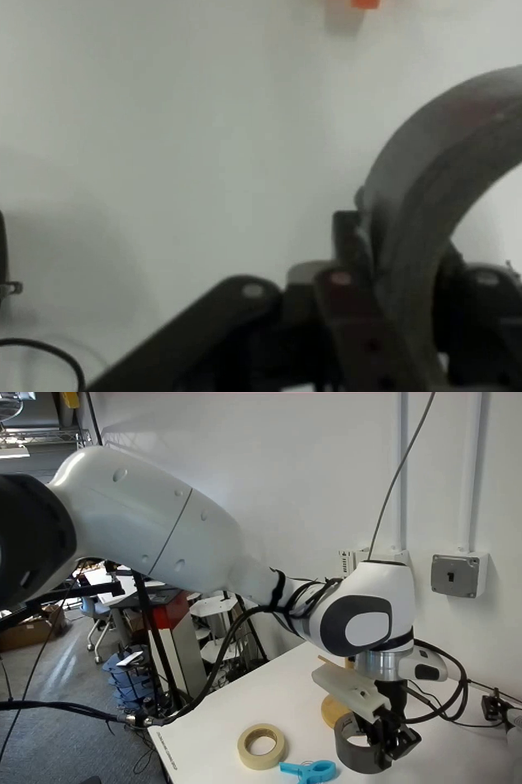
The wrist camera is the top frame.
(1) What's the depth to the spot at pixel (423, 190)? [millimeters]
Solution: 123
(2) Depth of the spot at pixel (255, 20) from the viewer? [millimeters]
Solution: 269
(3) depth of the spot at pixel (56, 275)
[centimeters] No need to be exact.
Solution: 31
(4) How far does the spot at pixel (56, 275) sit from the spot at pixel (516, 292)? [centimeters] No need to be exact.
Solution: 25
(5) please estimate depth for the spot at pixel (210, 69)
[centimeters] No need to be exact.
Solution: 28
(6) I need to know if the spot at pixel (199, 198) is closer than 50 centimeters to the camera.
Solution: Yes
